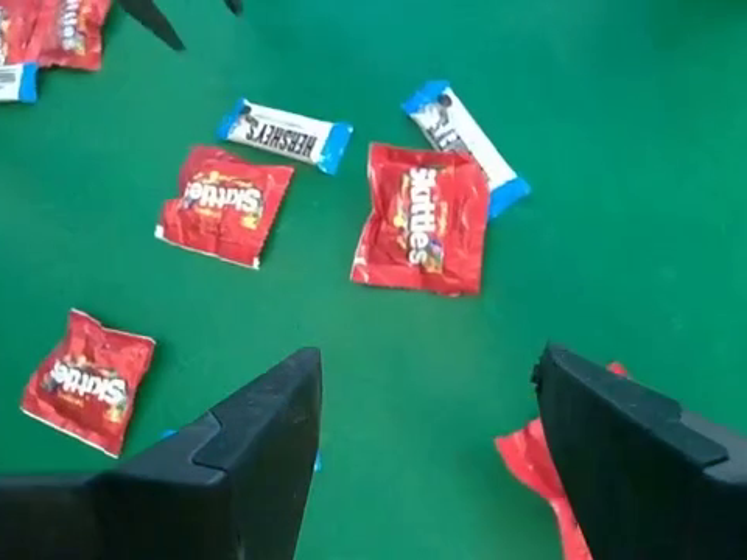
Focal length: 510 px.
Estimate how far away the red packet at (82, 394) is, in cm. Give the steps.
Actual span: about 6.7 cm
Endpoints: (68, 432), (107, 329)
Span in pixels = sqrt((107 - 68)^2 + (432 - 329)^2) = 110 px
Distance = focal length * actual span / span in pixels = 510 * 6.7 / 110 = 31.1 cm
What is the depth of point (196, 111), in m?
0.358
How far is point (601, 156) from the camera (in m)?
0.279
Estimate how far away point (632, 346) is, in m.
0.249
